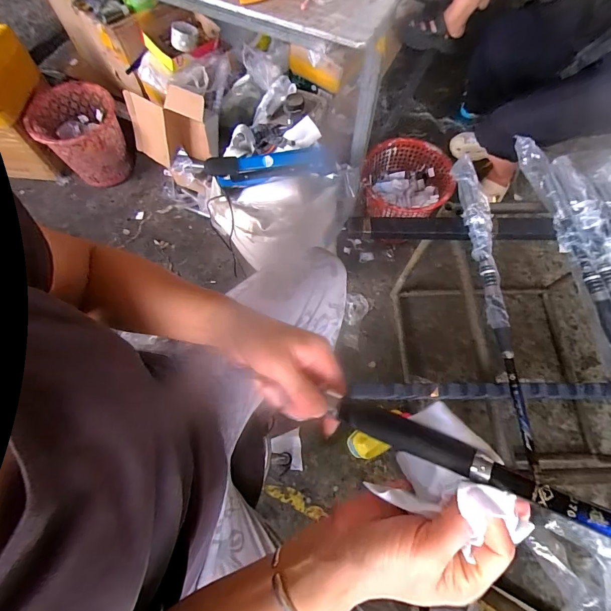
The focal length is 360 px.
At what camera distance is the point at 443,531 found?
0.231m

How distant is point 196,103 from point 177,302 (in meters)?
0.958

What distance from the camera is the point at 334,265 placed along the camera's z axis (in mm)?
590

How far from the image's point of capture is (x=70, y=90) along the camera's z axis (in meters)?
1.204

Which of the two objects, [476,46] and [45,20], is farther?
[45,20]

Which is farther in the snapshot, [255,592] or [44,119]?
[44,119]

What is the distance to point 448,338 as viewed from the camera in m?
1.164

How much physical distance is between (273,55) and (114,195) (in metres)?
0.779

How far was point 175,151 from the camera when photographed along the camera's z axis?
3.985 ft

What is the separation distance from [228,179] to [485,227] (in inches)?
23.66

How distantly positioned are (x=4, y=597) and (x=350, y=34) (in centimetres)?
63.8

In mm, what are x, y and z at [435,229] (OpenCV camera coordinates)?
(256, -149, 701)

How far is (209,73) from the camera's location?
1.168 m

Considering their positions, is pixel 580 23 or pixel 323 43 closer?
pixel 323 43

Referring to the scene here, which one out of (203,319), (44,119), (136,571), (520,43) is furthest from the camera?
(44,119)

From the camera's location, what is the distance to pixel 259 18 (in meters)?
0.523

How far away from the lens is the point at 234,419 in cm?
52.5

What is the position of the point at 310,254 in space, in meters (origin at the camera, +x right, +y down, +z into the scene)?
(0.009, -0.084, 0.587)

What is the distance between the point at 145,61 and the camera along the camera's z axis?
1.110 meters

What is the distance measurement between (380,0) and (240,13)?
20.6 cm

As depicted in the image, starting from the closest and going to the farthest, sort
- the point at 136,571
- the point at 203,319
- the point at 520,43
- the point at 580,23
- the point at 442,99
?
the point at 136,571 < the point at 203,319 < the point at 580,23 < the point at 520,43 < the point at 442,99

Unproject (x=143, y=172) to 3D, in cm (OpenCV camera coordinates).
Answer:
(-62.8, -51.5, 138.6)

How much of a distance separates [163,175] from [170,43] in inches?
16.71
